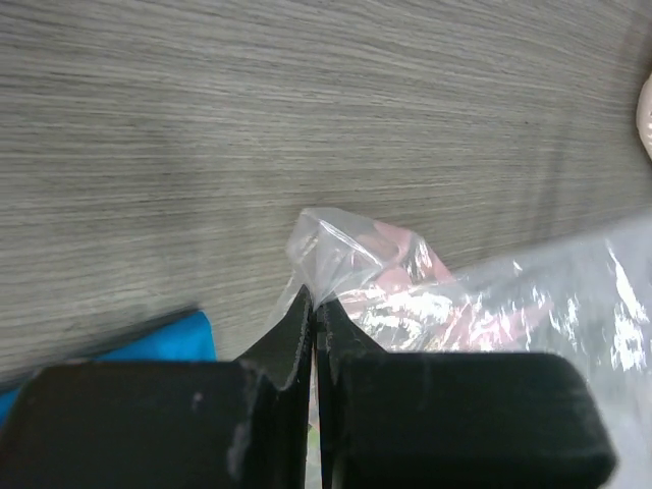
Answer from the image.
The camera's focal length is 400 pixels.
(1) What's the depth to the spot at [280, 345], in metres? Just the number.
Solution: 0.092
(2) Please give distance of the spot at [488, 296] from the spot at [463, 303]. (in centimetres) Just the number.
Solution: 3.4
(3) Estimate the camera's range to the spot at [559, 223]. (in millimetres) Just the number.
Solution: 362
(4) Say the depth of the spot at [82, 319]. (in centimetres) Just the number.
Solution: 16.9
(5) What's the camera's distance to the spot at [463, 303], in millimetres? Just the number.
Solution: 313
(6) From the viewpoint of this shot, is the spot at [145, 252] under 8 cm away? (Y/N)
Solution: N
